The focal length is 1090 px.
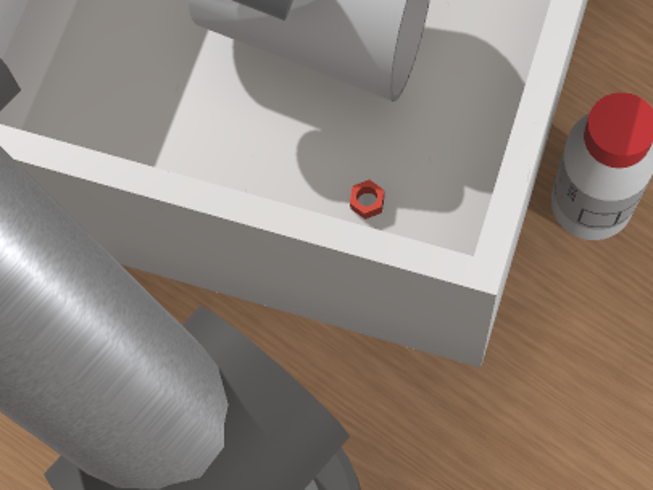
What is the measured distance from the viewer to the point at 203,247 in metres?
0.48

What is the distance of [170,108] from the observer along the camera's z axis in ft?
1.90

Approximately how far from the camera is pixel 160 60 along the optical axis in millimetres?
590

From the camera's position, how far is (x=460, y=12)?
586mm

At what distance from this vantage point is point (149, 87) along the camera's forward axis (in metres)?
0.58

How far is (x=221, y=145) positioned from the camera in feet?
1.87
